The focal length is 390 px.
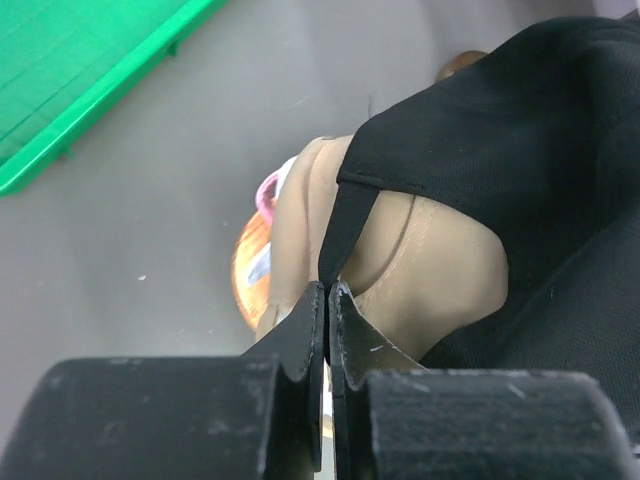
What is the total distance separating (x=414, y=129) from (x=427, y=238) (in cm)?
4.5

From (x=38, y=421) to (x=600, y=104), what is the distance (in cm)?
18.8

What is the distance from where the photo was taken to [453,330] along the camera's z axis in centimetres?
14.7

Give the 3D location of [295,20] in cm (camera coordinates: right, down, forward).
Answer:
(-3.1, -23.2, 40.8)

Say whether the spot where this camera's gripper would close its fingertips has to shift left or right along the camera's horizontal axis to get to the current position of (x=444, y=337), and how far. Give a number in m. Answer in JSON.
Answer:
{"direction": "right", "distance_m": 0.044}

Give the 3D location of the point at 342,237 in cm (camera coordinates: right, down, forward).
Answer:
(0.6, -0.1, 14.5)

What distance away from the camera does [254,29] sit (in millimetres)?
386

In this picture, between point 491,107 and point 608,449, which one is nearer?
point 608,449

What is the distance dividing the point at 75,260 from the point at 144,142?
0.361ft

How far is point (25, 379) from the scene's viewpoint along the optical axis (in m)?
0.271

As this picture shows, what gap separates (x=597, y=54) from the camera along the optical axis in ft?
0.500

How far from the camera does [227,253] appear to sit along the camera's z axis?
1.125ft

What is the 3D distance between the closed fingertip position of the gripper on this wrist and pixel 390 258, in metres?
0.027

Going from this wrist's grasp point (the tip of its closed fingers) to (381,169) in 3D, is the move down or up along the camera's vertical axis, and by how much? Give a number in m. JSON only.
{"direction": "up", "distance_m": 0.047}

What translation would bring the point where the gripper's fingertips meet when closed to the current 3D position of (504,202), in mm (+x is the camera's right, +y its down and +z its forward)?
(69, -34, 1)

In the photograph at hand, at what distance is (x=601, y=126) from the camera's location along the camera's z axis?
0.148 metres

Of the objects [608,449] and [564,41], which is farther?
[564,41]

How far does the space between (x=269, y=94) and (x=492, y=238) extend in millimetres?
298

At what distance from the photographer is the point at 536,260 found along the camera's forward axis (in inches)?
5.87

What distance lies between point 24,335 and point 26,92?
0.182 m

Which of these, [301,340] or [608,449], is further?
[301,340]

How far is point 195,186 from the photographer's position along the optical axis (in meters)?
0.340

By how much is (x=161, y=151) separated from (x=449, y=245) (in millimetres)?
273

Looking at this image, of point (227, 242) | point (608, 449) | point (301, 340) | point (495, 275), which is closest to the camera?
point (608, 449)

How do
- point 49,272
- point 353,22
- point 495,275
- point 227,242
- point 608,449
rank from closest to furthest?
1. point 608,449
2. point 495,275
3. point 49,272
4. point 227,242
5. point 353,22

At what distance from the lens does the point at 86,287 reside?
294 millimetres

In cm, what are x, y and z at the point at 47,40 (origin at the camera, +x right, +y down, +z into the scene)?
(-22.0, -15.9, 30.6)
